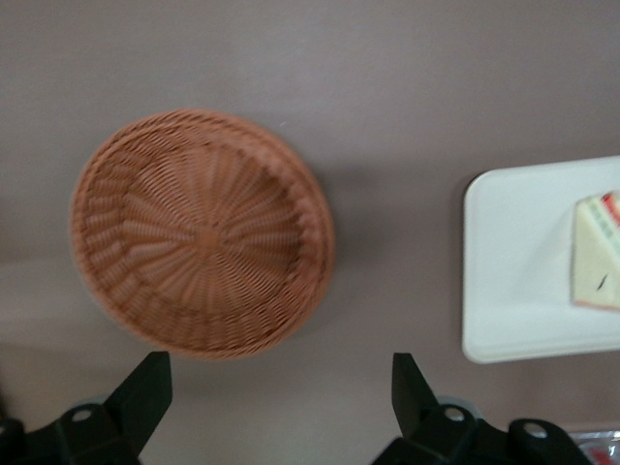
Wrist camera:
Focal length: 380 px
Pixel 223,441 sits 57.3 cm from the camera.
Pixel 130,222 sits 45.4 cm from the camera.
Pixel 403,100 sits 42.3 cm from the camera.
Pixel 314,163 sits 44.3 cm from the camera.
Pixel 41,172 sits 44.6 cm from the camera.
Pixel 37,124 sits 42.9 cm from the camera.
